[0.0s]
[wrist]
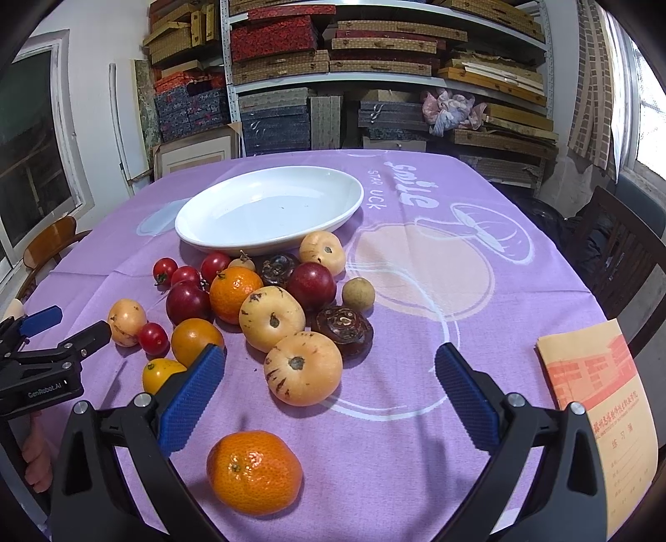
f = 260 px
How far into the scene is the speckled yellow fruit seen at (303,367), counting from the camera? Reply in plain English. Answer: In camera coordinates, the speckled yellow fruit seen at (303,367) has a depth of 13.7 cm.
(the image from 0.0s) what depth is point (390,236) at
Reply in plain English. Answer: The depth of point (390,236) is 29.4 cm.
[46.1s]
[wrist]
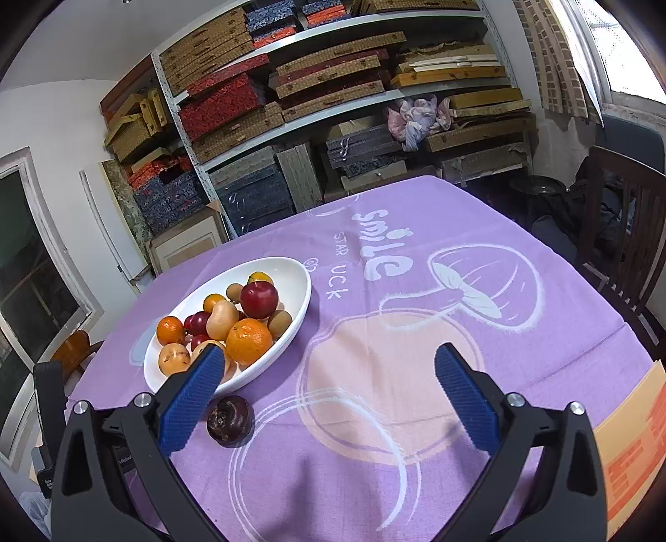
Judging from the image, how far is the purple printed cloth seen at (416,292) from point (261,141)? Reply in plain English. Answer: Going straight from the purple printed cloth seen at (416,292) to point (261,141) covers 123.1 cm.
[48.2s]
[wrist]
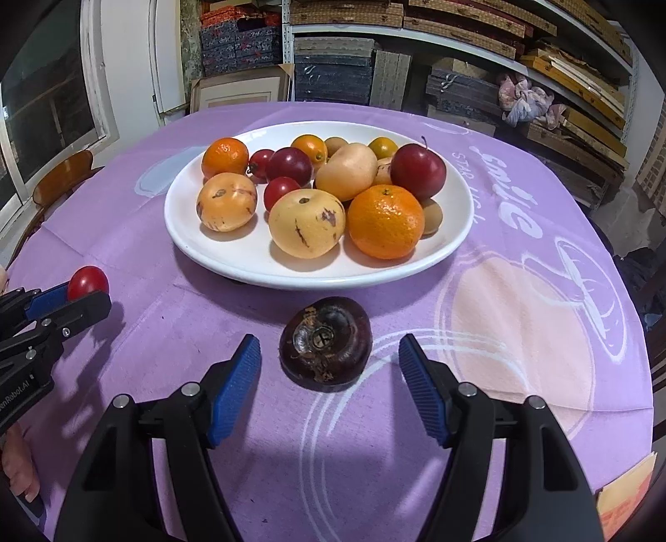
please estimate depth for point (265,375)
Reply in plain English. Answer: Point (265,375) has a depth from the camera of 12.2 cm.
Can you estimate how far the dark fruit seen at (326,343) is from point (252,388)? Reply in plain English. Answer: Point (252,388) and the dark fruit seen at (326,343) are 4.6 cm apart.
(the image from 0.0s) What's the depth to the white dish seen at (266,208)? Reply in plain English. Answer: The estimated depth of the white dish seen at (266,208) from the camera is 35.6 cm.
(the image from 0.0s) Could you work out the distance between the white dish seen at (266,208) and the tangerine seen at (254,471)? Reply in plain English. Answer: The direct distance between the white dish seen at (266,208) and the tangerine seen at (254,471) works out to 33.3 cm.
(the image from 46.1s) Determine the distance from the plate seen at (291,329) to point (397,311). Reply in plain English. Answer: Taking depth into account, the plate seen at (291,329) and point (397,311) are 10.7 cm apart.
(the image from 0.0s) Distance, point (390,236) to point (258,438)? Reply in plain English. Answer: The 3D distance between point (390,236) and point (258,438) comes to 25.3 cm.
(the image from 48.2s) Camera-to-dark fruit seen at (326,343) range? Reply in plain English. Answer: Seen from the camera, the dark fruit seen at (326,343) lies at a depth of 11.6 cm.
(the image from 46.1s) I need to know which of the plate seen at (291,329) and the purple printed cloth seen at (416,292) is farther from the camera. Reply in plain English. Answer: Looking at the plate seen at (291,329) and the purple printed cloth seen at (416,292), the one further back is the purple printed cloth.
